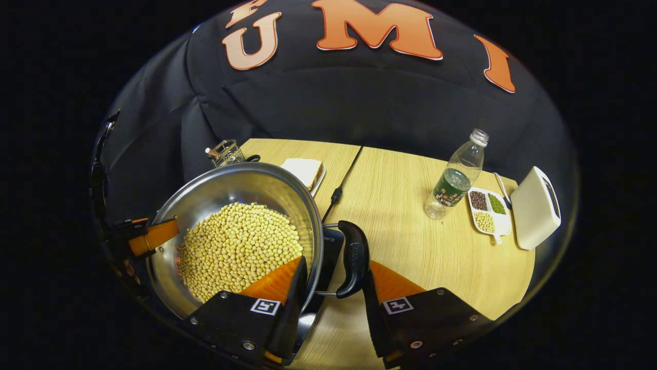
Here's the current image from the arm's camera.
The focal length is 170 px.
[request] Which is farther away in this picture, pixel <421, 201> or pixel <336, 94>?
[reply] pixel <336, 94>
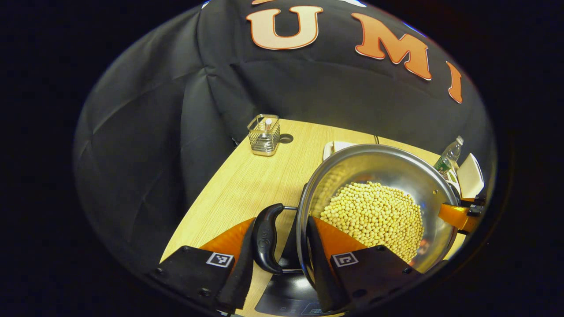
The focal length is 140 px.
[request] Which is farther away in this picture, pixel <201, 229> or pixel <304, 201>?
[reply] pixel <201, 229>
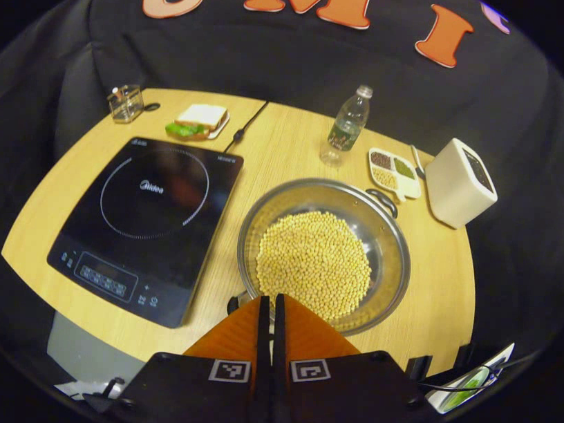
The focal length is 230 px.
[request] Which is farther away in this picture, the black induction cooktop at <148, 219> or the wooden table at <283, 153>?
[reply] wooden table
